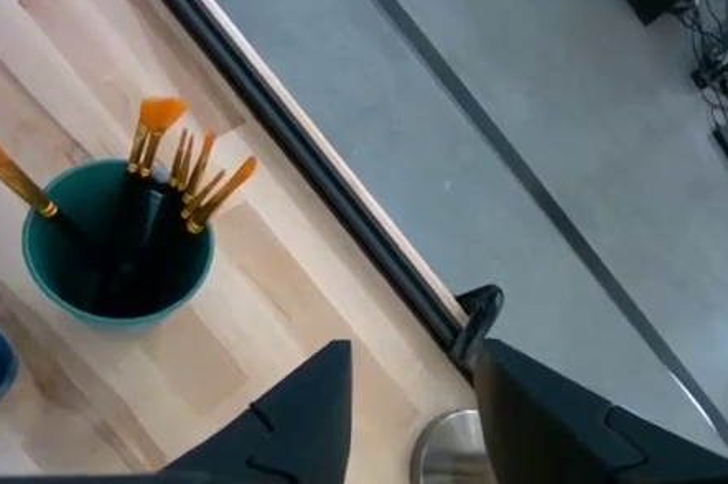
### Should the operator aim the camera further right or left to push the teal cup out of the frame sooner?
right

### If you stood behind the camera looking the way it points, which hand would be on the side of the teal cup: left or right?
left

